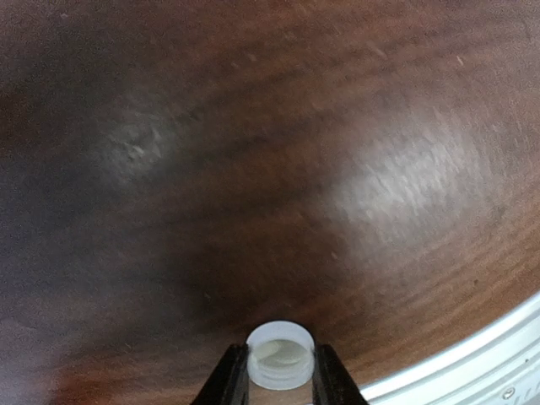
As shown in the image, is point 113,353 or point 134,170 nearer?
point 134,170

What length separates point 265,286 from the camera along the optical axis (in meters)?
0.091

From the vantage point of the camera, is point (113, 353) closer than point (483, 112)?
No

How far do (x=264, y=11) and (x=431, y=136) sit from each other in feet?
0.201

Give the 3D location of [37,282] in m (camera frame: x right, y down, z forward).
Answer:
(-0.107, 0.032, 0.093)

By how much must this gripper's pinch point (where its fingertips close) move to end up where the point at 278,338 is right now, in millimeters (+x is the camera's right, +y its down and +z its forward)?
(-1, -8, 1)

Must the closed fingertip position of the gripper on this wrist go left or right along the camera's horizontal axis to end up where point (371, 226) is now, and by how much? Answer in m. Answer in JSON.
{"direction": "right", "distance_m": 0.028}

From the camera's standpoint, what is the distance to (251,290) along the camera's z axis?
9.1 cm

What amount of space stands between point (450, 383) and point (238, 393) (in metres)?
0.119

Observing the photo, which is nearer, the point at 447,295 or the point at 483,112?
the point at 483,112

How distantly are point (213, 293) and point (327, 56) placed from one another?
3.22 inches

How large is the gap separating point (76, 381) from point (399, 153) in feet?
0.631

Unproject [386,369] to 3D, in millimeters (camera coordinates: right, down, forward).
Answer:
(48, 70, 106)

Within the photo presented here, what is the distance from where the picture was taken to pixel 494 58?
6.7cm

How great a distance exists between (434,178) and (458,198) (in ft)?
0.043

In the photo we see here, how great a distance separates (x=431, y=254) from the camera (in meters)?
0.088

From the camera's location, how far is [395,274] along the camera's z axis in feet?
0.296

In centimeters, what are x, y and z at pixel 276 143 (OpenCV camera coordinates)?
(0.0, -1.9, 7.7)

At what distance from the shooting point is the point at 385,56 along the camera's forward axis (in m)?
0.069

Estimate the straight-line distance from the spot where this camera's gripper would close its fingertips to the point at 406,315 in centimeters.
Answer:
5.0

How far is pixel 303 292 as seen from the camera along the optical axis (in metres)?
0.092

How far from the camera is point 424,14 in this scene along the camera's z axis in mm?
65

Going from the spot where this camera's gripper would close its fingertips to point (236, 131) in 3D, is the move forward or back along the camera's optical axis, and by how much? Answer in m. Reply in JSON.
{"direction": "back", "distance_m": 0.017}

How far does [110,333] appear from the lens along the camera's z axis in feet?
0.326

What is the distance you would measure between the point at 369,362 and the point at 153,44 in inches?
5.48
